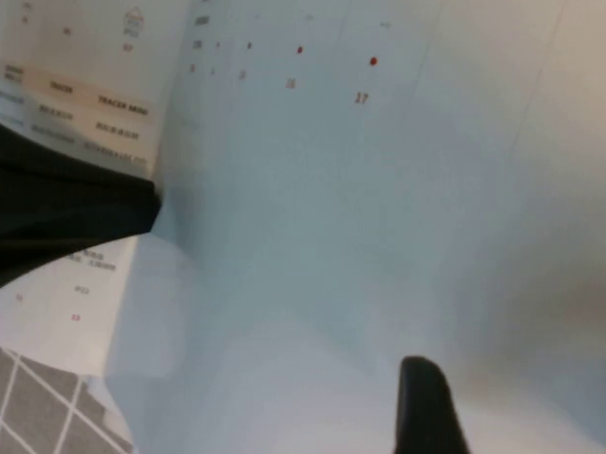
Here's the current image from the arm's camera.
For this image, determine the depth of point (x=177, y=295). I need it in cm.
Its depth is about 24.0 cm.
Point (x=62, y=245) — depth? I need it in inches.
About 8.8 in from the camera.
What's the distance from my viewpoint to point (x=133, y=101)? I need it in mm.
I'd say 249 mm.
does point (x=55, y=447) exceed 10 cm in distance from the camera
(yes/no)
Yes.
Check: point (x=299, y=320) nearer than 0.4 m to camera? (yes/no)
Yes.
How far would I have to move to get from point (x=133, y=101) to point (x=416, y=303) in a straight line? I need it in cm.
roughly 14.6 cm
